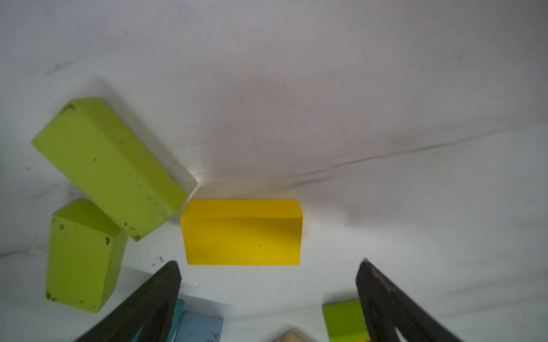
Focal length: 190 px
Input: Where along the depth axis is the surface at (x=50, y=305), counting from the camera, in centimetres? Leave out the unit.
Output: 13.4
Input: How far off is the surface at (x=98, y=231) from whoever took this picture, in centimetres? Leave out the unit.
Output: 9.5
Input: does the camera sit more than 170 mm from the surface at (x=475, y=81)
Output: No.
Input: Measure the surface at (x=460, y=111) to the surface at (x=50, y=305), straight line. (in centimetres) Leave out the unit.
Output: 27.5
